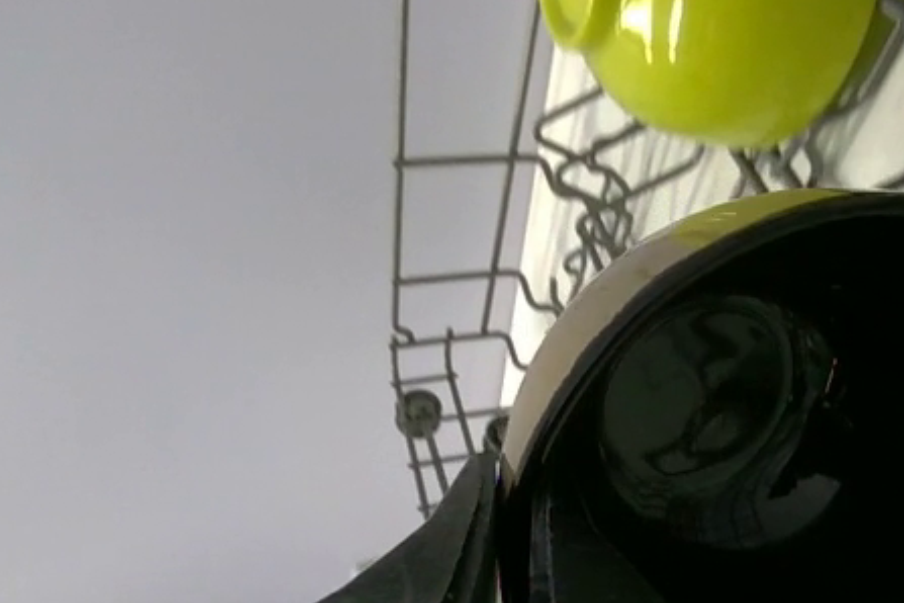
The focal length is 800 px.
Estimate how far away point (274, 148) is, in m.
0.451
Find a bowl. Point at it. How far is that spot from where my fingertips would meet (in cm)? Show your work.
Where the fingertips would meet: pixel (521, 477), depth ≈ 14.9 cm
Bowl: pixel (720, 13), depth ≈ 19.1 cm
Ahead = object depth − fingertip depth = 19.1 − 14.9 = 4.2 cm
Right of the fingertips ≈ 4.7 cm
Down from the fingertips ≈ -10.6 cm
Total distance = √(ahead² + right² + down²) = √(4.2² + 4.7² + (-10.6)²) = 12.3 cm
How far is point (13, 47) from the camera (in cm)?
36.9
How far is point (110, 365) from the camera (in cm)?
54.0
